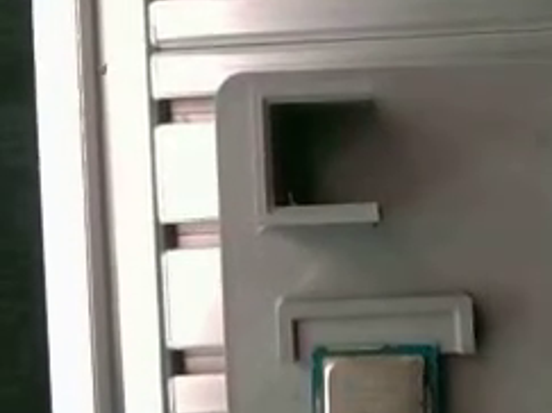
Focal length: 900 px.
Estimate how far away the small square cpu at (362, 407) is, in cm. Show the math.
Real span ≈ 3.7 cm
Endpoints: (314, 407), (439, 407)
Span in the image = 439 - 314 = 125 px
Distance = focal length * real span / span in the image = 900 * 3.7 / 125 = 26.6 cm
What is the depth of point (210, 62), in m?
0.289
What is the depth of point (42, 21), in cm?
28.8
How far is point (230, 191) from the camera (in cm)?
28.1
